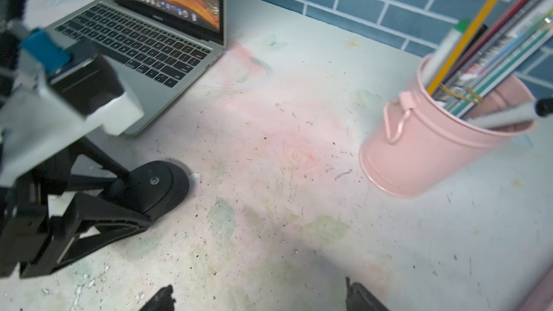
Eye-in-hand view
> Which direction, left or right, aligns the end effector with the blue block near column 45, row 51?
left
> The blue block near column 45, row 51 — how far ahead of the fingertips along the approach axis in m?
0.069
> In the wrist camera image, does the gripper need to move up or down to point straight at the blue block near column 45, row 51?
up
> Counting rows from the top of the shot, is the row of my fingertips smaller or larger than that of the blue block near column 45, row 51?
larger
